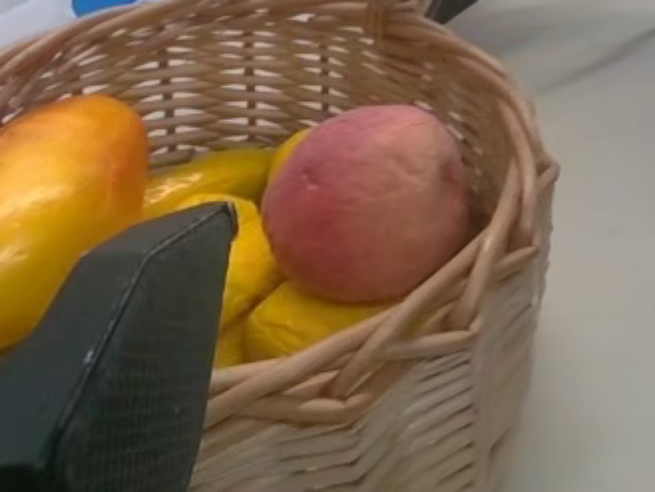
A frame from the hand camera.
Prompt: Straight-line distance, the surface at (454, 114) to the surface at (323, 228)?
(1) 124 millimetres (2) 63 millimetres
Response: 2

Prompt: Straight-line distance, the surface at (349, 244) to the surface at (287, 323)?
(1) 16 millimetres (2) 67 millimetres (3) 8 millimetres (4) 33 millimetres
Response: 4

Prompt: Straight-line distance, the surface at (484, 112) to the surface at (413, 267)?
(1) 53 millimetres (2) 26 millimetres
Response: 1

Prompt: How far away does the surface at (484, 112) sit from the point where this was shot?
(1) 618 millimetres (2) 233 millimetres (3) 379 millimetres (4) 1007 millimetres
Response: 2

Prompt: camera to the surface at (349, 244) distance pls
(1) 227 millimetres (2) 126 millimetres
Response: 1

Prompt: How far into the scene is the surface at (413, 267), counting from the camera?
(1) 223 millimetres (2) 159 millimetres
Response: 1

Prompt: Quick one: depth of the surface at (454, 114)?
(1) 256 millimetres (2) 478 millimetres
Response: 1

